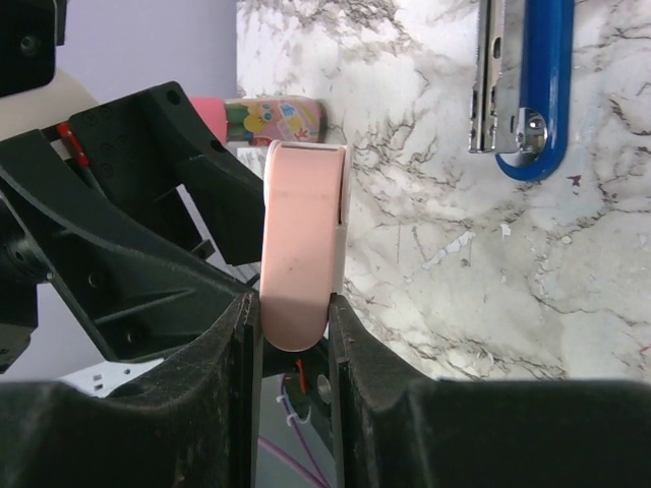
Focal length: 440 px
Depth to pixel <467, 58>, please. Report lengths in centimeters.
25.4 centimeters

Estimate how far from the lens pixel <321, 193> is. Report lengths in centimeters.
13.4 centimeters

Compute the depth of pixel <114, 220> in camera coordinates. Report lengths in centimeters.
16.5 centimeters

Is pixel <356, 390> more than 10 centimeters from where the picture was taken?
no

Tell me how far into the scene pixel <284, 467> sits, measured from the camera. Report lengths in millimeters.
538 millimeters

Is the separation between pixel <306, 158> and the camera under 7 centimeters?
no

